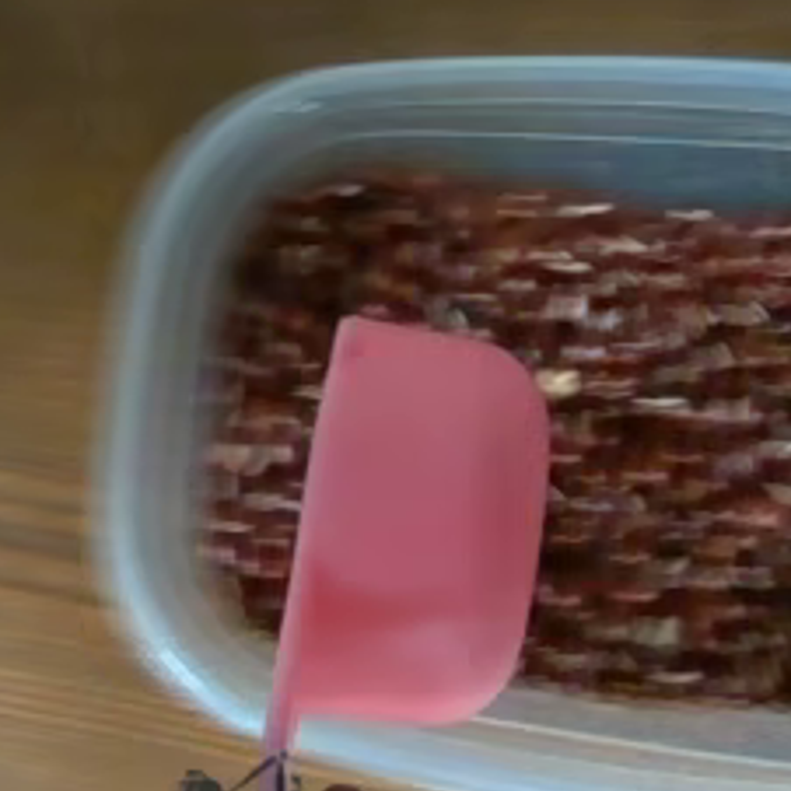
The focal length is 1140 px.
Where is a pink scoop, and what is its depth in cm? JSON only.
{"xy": [428, 456], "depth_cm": 12.2}
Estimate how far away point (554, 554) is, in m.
0.207
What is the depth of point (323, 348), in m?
0.210
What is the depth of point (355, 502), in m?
0.121
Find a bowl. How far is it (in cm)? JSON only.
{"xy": [733, 134], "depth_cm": 18.2}
